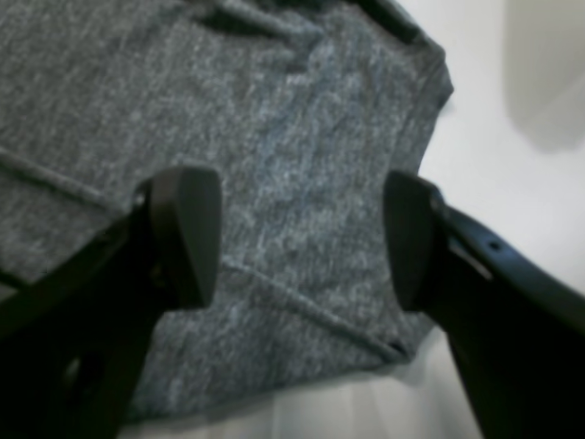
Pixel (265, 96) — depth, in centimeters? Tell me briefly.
From the lens, pixel (265, 96) is about 18.7 centimeters away.
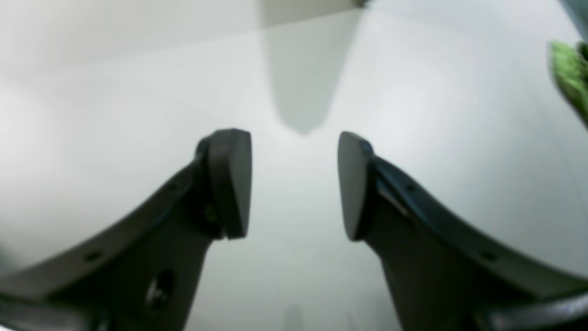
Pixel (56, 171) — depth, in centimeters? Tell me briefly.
From the lens, pixel (56, 171) is about 20.8 centimeters away.
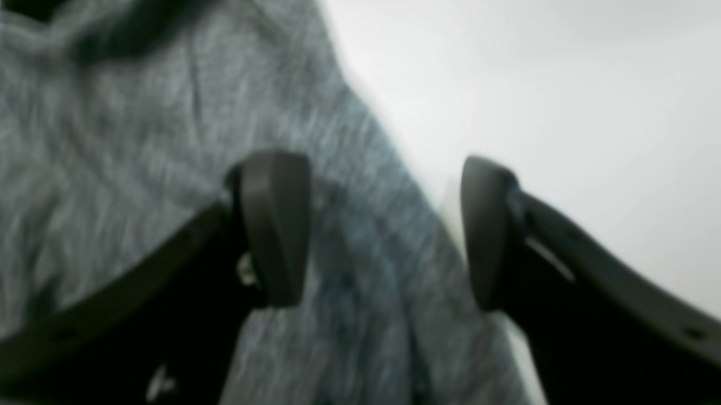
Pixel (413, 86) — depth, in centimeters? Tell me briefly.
From the lens, pixel (413, 86) is about 12.6 centimeters away.
